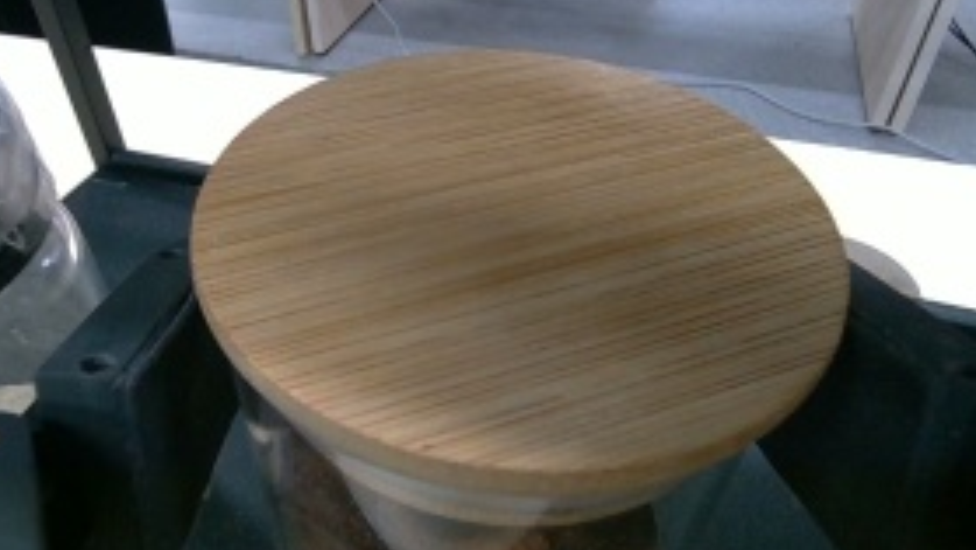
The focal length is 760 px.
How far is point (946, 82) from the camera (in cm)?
155.3
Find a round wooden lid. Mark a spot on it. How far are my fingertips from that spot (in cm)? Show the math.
Where the fingertips would meet: pixel (475, 272), depth ≈ 11.2 cm
Round wooden lid: pixel (515, 253), depth ≈ 6.4 cm
Forward = object depth - fingertip depth = 6.4 - 11.2 = -4.8 cm
Right of the fingertips ≈ 0.0 cm
Down from the fingertips ≈ -0.4 cm
Straight-line distance = sqrt(forward^2 + right^2 + down^2) = sqrt((-4.8)^2 + 0.0^2 + (-0.4)^2) = 4.8 cm
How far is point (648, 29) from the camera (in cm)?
178.3
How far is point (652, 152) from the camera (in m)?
0.07
